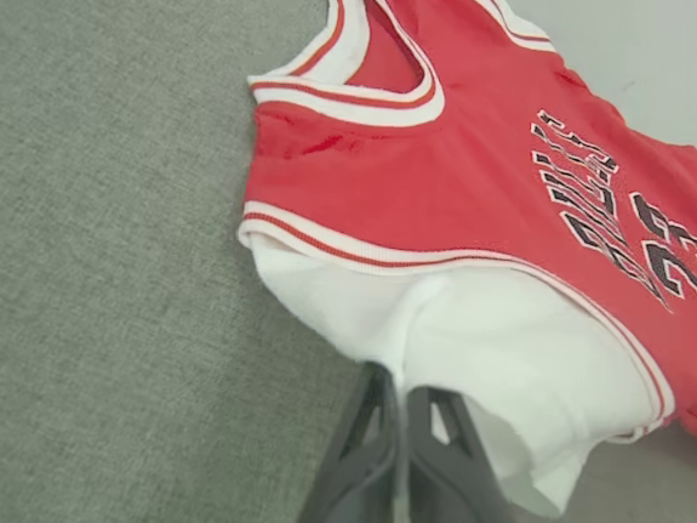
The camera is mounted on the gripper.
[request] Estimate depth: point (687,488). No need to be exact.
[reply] 22 cm.
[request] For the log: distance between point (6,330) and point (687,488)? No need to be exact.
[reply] 25 cm.
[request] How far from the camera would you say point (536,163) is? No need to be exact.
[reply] 29 cm.
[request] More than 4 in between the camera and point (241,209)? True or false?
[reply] True.
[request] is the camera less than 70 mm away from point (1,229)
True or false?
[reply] False.
